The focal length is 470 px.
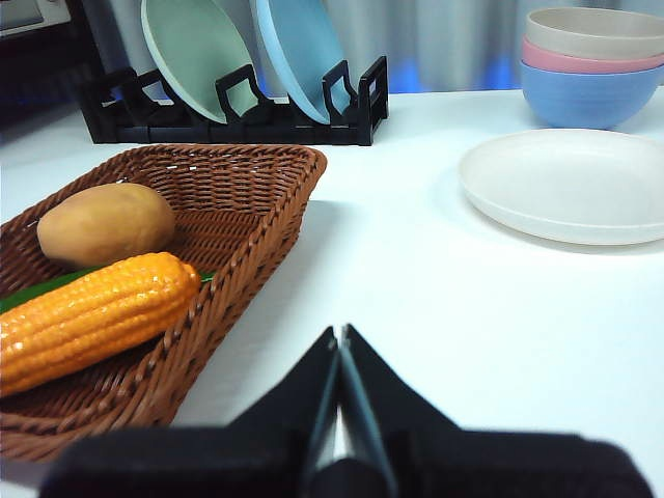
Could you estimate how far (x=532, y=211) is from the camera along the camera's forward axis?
15.24 inches

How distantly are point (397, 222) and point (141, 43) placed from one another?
61.9 centimetres

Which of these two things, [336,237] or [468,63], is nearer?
[336,237]

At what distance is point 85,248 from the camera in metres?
0.296

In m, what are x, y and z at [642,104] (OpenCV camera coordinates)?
(0.314, -0.149, 0.487)

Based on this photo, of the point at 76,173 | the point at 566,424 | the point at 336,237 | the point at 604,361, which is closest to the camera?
the point at 566,424

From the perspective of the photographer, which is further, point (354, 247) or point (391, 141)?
point (391, 141)

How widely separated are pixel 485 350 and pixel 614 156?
0.938ft

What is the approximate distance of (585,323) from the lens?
0.908 feet

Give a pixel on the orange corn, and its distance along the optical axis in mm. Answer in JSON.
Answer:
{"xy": [93, 316], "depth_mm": 238}

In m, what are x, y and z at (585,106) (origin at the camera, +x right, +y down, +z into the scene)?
(0.251, -0.145, 0.481)

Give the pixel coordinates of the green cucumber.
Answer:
[43, 288]

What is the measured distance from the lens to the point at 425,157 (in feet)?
1.678

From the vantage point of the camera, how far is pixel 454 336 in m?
0.278

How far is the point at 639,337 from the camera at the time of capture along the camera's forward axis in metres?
0.263

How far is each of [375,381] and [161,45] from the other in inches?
21.77

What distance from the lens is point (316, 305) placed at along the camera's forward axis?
31.3 centimetres

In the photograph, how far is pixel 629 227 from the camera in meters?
0.312

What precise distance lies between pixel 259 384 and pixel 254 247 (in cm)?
7.7
